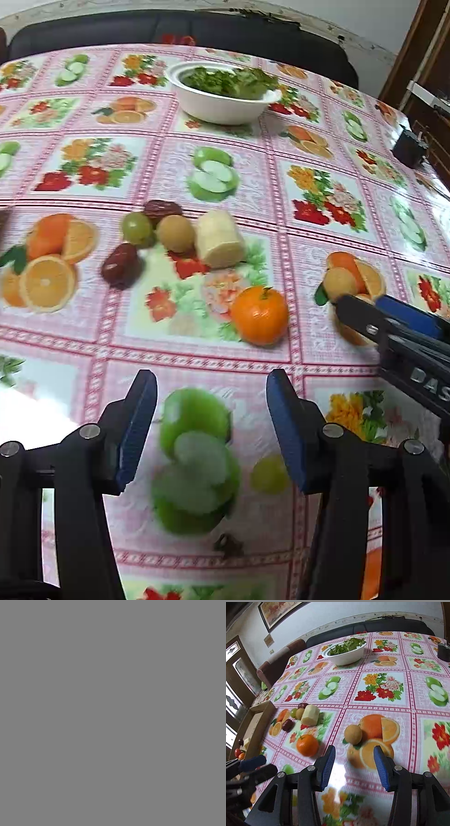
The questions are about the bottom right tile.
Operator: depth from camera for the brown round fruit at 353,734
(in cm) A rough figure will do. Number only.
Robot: 14
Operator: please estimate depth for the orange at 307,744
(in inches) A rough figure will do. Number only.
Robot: 6
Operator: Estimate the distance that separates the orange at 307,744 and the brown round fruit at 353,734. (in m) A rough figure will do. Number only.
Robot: 0.07
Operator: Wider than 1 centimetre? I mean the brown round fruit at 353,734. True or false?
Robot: true
